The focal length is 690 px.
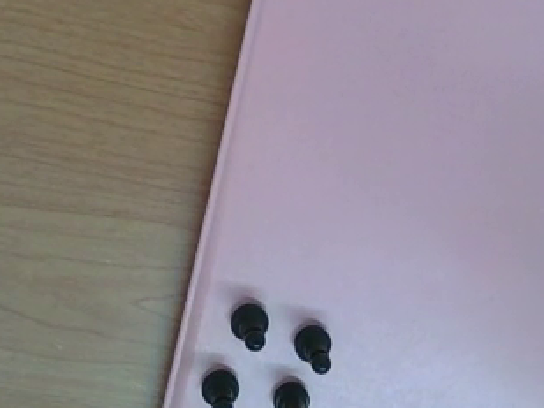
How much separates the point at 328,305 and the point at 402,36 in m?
0.117

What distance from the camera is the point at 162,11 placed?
26.3cm

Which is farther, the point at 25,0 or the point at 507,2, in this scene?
the point at 507,2

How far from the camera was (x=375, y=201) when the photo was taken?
29.1cm

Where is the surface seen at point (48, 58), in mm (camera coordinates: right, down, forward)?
(-85, -56, 261)

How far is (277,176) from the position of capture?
11.11 inches

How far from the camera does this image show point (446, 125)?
0.943 feet

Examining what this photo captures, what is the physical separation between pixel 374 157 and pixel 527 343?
115 mm

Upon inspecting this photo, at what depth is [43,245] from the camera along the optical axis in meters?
0.277

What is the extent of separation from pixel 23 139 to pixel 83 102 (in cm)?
2.7

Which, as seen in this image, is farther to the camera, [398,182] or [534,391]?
[534,391]

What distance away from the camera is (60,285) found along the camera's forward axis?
0.926ft

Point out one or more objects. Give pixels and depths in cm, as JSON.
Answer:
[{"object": "pink tray", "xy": [481, 132], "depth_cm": 29.0}]

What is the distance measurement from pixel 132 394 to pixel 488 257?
0.538 feet

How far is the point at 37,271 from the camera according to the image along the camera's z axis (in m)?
0.279

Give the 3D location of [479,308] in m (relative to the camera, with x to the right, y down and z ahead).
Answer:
(0.092, 0.046, 0.309)

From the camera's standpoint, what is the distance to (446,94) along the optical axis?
0.284m
